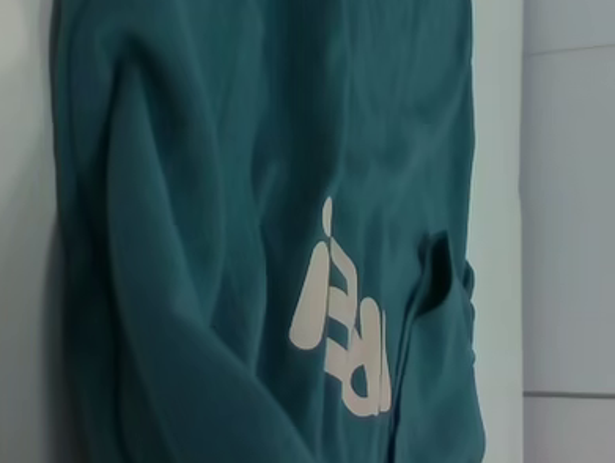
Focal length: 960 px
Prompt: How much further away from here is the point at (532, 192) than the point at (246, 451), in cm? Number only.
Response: 84.8

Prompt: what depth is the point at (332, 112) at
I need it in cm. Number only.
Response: 32.3

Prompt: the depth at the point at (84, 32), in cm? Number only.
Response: 19.9

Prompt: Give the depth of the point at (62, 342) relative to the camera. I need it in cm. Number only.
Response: 20.1

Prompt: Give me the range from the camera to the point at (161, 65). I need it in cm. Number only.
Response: 20.5

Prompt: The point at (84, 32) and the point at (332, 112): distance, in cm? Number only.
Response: 13.6

